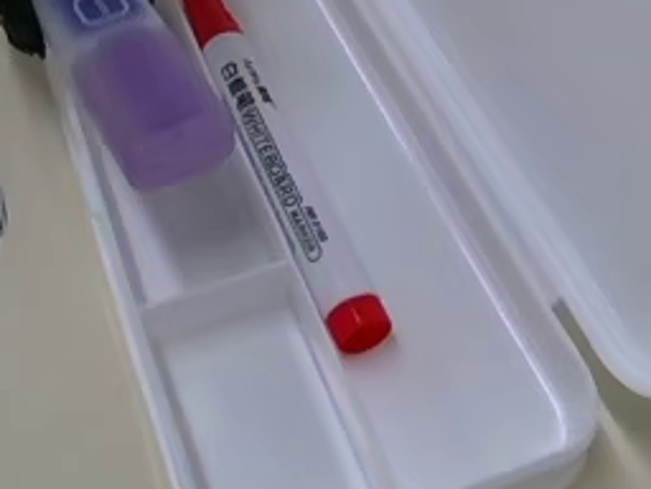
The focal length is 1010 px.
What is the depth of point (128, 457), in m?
0.211
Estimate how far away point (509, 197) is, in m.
0.243
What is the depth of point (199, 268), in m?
0.237
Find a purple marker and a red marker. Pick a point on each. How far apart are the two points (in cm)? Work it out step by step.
Purple marker: at (166, 128), depth ≈ 22.0 cm
Red marker: at (352, 309), depth ≈ 21.9 cm
Difference across the image ≈ 5.6 cm
Depth difference = 22.0 - 21.9 = 0.1 cm
Total distance = sqrt(difference across the image^2 + depth difference^2) = sqrt(5.6^2 + 0.1^2) = 5.6 cm
